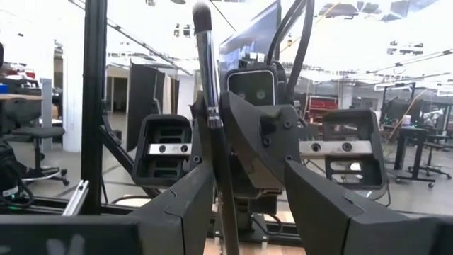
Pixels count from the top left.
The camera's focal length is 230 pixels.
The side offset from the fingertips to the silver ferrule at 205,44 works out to 1.9 centimeters to the left.
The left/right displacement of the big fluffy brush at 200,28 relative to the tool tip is 2.1 centimeters to the left.
